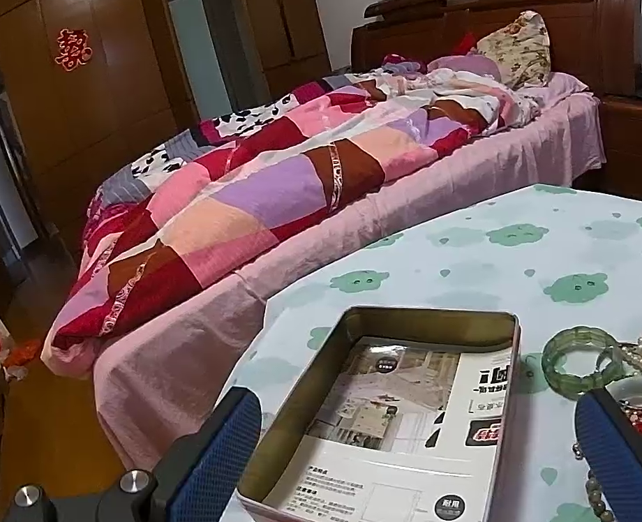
So is the spot at pixel 49,216 further from the camera than 1 m, would you say?
Yep
Please give distance of the spot at pixel 158,112 from the spot at pixel 467,3. Report lengths in metres. Round it. Reply in plain English.
Going straight from the spot at pixel 158,112 to the spot at pixel 467,3 covers 2.3 m.
What is the distance between the spot at pixel 172,179 and the spot at pixel 575,506, measured point to point? Report lengths in metres. Round it. Reply in plain English.
From the spot at pixel 172,179 to the spot at pixel 575,506 it is 1.2 m.
Relative to the camera, is the spot at pixel 575,506 farther off than the spot at pixel 467,3?
Nope
Camera-wise, the spot at pixel 158,112 or the spot at pixel 206,331, which is closer? Reply in plain English.
In this photo, of the spot at pixel 158,112 and the spot at pixel 206,331, the one closer to the camera is the spot at pixel 206,331.
